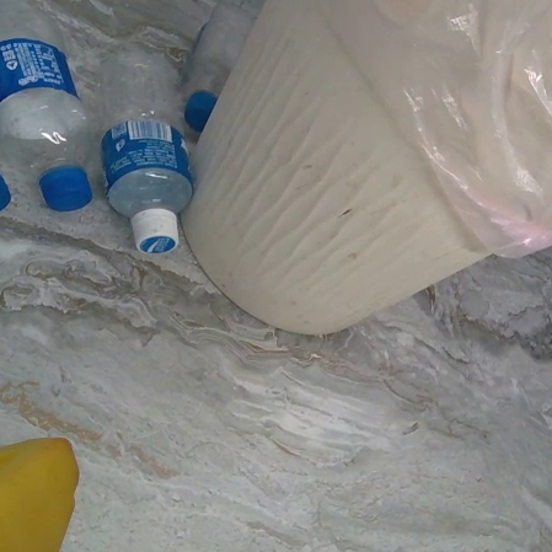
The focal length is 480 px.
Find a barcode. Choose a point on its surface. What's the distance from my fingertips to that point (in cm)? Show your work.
Where the fingertips would meet: at (315, 463), depth ≈ 9.3 cm
Barcode: at (156, 130), depth ≈ 34.8 cm
Forward = object depth - fingertip depth = 34.8 - 9.3 = 25.5 cm
Right of the fingertips ≈ -11.1 cm
Down from the fingertips ≈ -14.5 cm
Straight-line distance = √(forward² + right² + down²) = √(25.5² + (-11.1)² + (-14.5)²) = 31.4 cm
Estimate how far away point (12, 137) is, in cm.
31.0
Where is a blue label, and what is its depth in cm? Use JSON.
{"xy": [16, 65], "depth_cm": 31.7}
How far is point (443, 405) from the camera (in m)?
0.477
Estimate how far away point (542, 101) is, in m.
0.185
